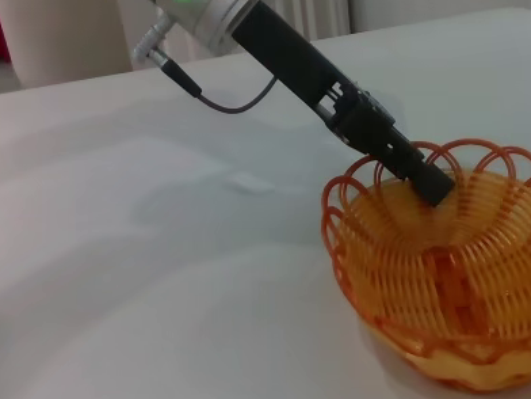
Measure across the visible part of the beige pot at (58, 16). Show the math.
Real size ≈ 26.9 cm
Opposite edges: (3, 29), (116, 3)
Apparent size = √((116 − 3)² + (29 − 3)²) = 116 px
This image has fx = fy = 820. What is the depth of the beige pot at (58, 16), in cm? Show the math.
Distance = focal length × real size / apparent size = 820 × 26.9 / 116 = 190.2 cm
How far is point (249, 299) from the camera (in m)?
0.415
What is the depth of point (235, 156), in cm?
56.3
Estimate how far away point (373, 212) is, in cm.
43.1
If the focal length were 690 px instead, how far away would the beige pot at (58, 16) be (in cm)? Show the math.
Distance = focal length × real size / apparent size = 690 × 26.9 / 116 = 160.0 cm
